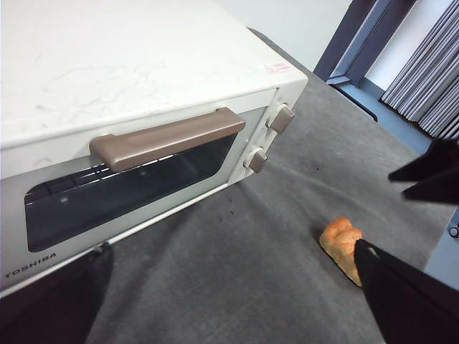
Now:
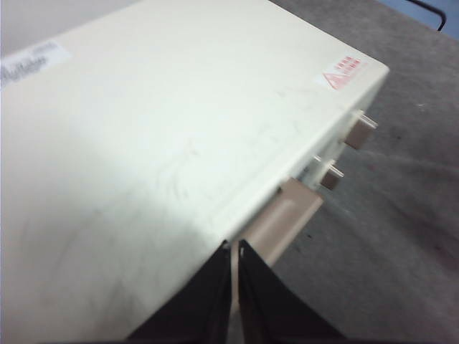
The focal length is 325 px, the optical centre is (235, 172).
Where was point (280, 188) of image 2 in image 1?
[217, 109]
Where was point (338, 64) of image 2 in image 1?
[275, 64]
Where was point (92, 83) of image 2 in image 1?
[103, 13]
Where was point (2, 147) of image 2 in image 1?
[31, 19]
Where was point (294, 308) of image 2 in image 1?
on the gripper
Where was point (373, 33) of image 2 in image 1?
[314, 99]
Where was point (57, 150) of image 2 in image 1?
[70, 33]
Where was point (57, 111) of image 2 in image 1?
[75, 16]
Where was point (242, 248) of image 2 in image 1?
on the gripper
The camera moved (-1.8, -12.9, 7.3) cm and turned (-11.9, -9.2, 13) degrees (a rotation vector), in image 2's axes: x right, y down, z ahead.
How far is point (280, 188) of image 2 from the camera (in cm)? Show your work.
Match in image 1: (217, 109)
Lens distortion: small
With the camera's turn undone = (217, 109) rotated by (11.9, 9.2, -13) degrees = (247, 35)
Parallax in y = 35 − 188 = -153 px
Pixels from centre = 35 − 172 = -137 px
Depth = (focal length × move down − pixels from centre × move ahead) / parallax = (325 × (-12.9) − (-137) × 7.3) / (-153) = (-4192.5 − (-1000.1)) / (-153) = -3192.4 / (-153) = 20.9 cm
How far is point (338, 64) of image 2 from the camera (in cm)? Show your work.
Match in image 1: (275, 64)
Lens distortion: small
With the camera's turn undone = (275, 64) rotated by (11.9, 9.2, -13) degrees = (299, -36)
Parallax in y = -36 − 64 = -100 px
Pixels from centre = -36 − 172 = -208 px
Depth = (focal length × move down − pixels from centre × move ahead) / parallax = (325 × (-12.9) − (-208) × 7.3) / (-100) = (-4192.5 − (-1518.4)) / (-100) = -2674.1 / (-100) = 26.7 cm
